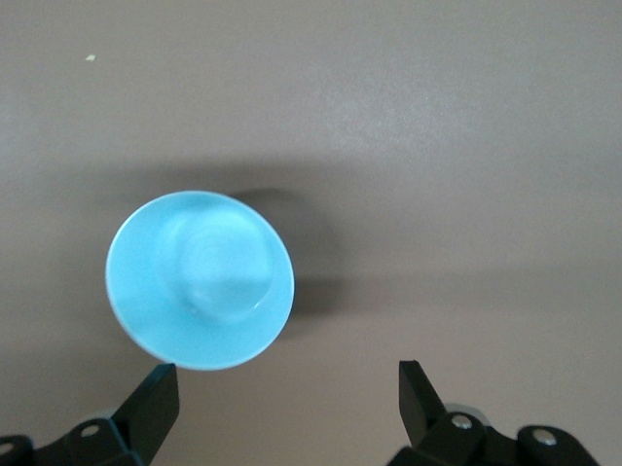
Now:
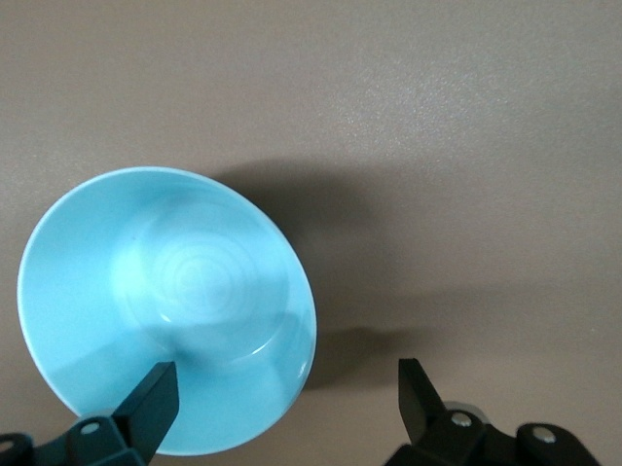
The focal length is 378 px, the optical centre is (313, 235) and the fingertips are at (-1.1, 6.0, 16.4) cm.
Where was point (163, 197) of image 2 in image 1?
[200, 203]
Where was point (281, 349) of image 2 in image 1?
[267, 309]
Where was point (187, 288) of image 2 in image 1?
[205, 264]
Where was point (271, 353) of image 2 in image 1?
[258, 310]
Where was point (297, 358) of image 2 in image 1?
[278, 313]
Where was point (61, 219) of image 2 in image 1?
[133, 223]
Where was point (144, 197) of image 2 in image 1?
[189, 203]
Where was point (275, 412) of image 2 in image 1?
[263, 343]
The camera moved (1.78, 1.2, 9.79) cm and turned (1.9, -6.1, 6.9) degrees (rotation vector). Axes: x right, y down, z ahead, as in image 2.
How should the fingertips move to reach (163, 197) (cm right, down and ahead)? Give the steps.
In image 1: (200, 203)
Lens distortion: small
With the camera's turn undone = (200, 203) rotated by (-1.9, 6.1, -6.9) degrees = (241, 227)
Disparity in x = 241 − 163 = 78 px
Pixels from centre = 241 − 313 = -72 px
Depth = (focal length × move right − pixels from centre × move ahead) ÷ disparity = (378 × 1.78 − (-72) × 9.79) ÷ 78 = (672.84 − (-704.88)) ÷ 78 = 1377.72 ÷ 78 = 17.7 cm
Right of the camera = (x − centre x) × depth ÷ focal length = (163 − 313) × 17.7 ÷ 378 = -7.0 cm
Down from the camera = (y − centre y) × depth ÷ focal length = (197 − 235) × 17.7 ÷ 378 = -1.8 cm
From the fingertips = (right, down, depth) − fingertips = (-7.0, -1.8, 17.7) − (-1.1, 6.0, 16.4) = (-5.9, -7.8, 1.3) cm
Between the fingers? no
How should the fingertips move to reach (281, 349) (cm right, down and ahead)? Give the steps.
In image 1: (267, 309)
Lens distortion: small
With the camera's turn undone = (267, 309) rotated by (-1.9, 6.1, -6.9) degrees = (317, 324)
Disparity in x = 317 − 281 = 36 px
Pixels from centre = 317 − 313 = 4 px
Depth = (focal length × move right − pixels from centre × move ahead) ÷ disparity = (378 × 1.78 − 4 × 9.79) ÷ 36 = (672.84 − 39.16) ÷ 36 = 633.68 ÷ 36 = 17.6 cm
Right of the camera = (x − centre x) × depth ÷ focal length = (281 − 313) × 17.6 ÷ 378 = -1.5 cm
Down from the camera = (y − centre y) × depth ÷ focal length = (349 − 235) × 17.6 ÷ 378 = 5.3 cm
From the fingertips = (right, down, depth) − fingertips = (-1.5, 5.3, 17.6) − (-1.1, 6.0, 16.4) = (-0.4, -0.7, 1.2) cm
Between the fingers? maybe
